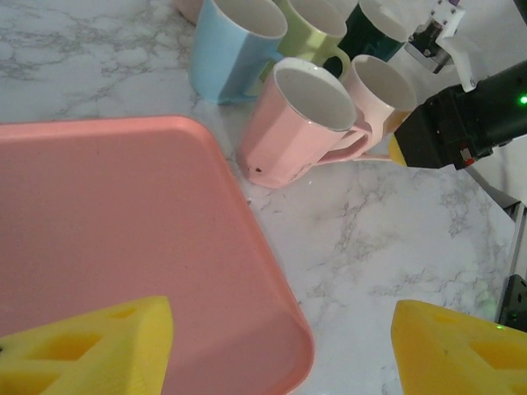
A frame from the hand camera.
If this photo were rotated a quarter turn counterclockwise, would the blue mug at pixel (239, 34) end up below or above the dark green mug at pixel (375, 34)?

below

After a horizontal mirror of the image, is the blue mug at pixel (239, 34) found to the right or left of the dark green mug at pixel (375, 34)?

right

